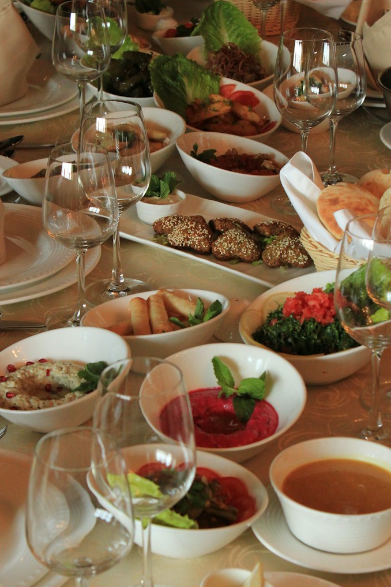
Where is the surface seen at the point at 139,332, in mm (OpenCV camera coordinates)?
(-86, 59, 1405)

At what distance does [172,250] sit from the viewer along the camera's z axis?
5.61 ft

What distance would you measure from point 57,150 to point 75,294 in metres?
0.26

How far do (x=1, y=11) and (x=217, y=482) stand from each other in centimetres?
154

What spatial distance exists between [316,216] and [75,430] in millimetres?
848

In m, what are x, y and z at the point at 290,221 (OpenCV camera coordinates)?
(0.19, -0.14, 1.83)

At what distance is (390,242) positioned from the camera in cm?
114

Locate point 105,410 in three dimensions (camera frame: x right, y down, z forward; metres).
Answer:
(-0.08, 0.11, 0.87)

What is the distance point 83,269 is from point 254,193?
472mm

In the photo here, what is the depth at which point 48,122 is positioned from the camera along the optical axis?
2.28m

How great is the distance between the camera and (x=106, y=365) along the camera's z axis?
4.22 feet

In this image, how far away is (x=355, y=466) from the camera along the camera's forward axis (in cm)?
109

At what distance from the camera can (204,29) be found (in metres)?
2.56

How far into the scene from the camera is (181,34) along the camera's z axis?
105 inches

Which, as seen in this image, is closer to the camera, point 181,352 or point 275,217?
point 181,352

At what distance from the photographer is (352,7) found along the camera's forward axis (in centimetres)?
288

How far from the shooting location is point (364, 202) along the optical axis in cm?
155

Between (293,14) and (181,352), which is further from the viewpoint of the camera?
(293,14)

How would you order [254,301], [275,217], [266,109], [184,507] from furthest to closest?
1. [266,109]
2. [275,217]
3. [254,301]
4. [184,507]

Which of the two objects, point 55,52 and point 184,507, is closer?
point 184,507

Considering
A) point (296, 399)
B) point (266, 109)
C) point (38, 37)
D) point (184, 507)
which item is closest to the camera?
point (184, 507)

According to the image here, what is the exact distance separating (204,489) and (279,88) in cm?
105

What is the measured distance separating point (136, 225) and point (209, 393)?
0.62m
